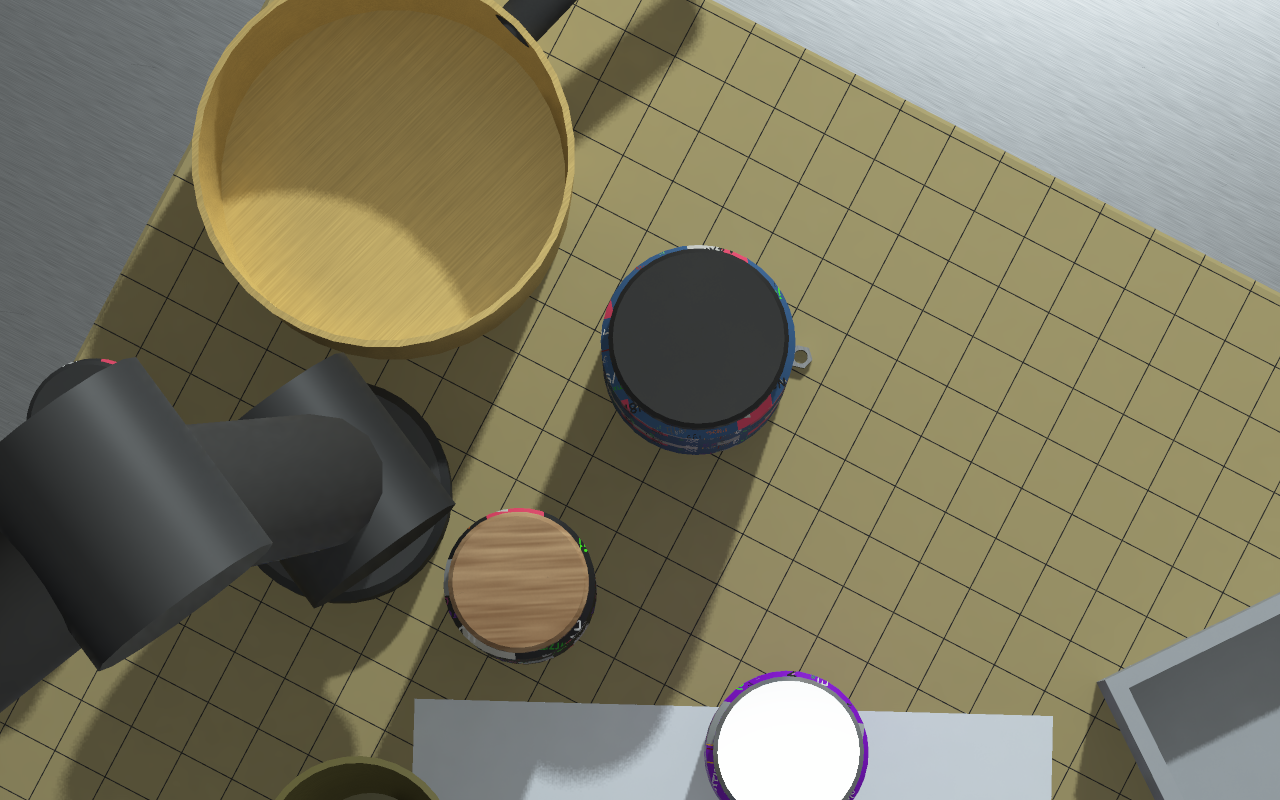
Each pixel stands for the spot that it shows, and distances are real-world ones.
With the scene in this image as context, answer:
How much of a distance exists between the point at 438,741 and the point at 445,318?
0.194 m

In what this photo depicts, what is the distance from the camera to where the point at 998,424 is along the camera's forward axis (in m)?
2.344

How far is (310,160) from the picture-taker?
2349mm

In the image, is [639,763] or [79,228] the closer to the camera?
[639,763]

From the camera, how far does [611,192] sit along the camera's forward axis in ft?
7.718

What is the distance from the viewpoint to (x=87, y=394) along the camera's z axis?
1.793 metres

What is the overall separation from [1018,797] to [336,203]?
1.361 ft

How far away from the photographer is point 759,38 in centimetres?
235.8

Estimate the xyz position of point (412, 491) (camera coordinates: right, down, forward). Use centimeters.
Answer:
(-9.8, 4.0, 220.8)

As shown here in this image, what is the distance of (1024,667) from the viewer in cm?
233.5

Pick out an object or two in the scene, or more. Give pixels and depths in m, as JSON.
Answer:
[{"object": "pot", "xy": [387, 167], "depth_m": 2.349}]

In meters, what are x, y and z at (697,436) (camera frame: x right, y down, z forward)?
(0.025, 0.016, 2.231)

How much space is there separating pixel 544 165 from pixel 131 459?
0.589m

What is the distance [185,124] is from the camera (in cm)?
321.3

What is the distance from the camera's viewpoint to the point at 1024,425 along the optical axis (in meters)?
2.344

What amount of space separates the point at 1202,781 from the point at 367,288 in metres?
0.444
